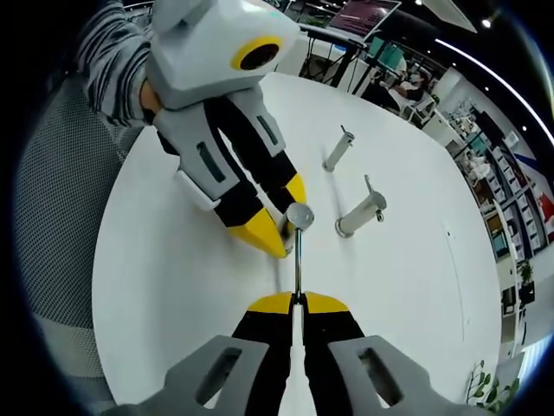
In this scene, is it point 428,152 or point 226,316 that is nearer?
point 226,316

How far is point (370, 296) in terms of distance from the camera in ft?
0.569

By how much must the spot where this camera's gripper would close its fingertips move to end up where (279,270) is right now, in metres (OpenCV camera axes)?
(-0.012, -0.007, 0.037)

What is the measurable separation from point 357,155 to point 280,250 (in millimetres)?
240

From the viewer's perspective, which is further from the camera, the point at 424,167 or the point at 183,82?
the point at 424,167

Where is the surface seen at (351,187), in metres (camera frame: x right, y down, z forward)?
(0.089, -0.034, 0.246)

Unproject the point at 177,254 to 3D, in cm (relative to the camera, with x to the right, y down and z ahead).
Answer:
(-10.1, 3.9, 14.1)

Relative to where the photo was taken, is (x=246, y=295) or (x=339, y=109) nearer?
(x=246, y=295)

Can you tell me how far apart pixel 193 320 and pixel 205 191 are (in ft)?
0.359

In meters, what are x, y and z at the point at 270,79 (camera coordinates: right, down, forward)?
(-0.044, -0.328, 0.366)

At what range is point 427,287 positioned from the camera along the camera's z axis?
7.94 inches

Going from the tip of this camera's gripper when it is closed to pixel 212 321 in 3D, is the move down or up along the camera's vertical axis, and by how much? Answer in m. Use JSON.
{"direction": "down", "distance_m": 0.029}

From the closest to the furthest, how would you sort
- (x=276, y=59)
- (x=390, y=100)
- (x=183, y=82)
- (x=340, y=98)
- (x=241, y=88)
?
(x=183, y=82), (x=276, y=59), (x=241, y=88), (x=340, y=98), (x=390, y=100)

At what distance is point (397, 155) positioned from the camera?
13.99 inches

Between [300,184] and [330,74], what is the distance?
2.160 meters

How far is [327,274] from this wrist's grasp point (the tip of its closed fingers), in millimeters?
60

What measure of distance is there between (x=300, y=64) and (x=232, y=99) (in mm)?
1895

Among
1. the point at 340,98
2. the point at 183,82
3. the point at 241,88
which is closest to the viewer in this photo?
the point at 183,82

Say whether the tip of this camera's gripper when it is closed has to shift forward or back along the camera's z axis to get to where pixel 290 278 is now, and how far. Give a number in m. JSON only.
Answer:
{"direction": "forward", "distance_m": 0.036}

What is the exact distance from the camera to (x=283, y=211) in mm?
149

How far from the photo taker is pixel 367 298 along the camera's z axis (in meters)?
0.171

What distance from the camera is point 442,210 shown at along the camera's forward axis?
32.2cm

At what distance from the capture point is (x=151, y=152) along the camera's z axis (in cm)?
18.0

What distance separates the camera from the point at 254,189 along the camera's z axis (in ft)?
0.388

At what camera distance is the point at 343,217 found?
0.215 metres

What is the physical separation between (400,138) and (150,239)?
0.588m

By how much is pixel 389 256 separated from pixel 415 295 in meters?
0.077
